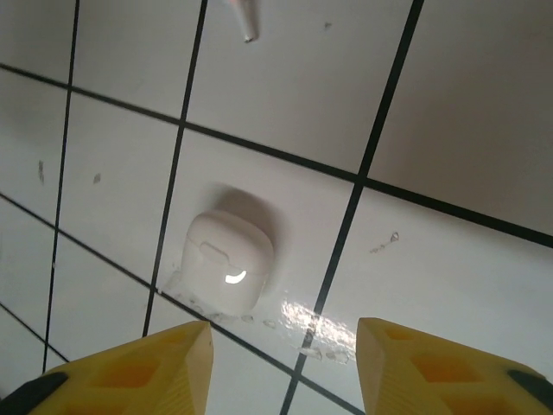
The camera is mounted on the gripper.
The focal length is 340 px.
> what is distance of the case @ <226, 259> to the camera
15.2 cm.
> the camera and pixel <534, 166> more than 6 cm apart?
Yes.
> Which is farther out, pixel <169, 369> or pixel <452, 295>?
Pixel <452, 295>.
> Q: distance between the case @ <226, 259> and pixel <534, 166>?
12.1 cm.
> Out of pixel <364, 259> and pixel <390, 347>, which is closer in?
Pixel <390, 347>.
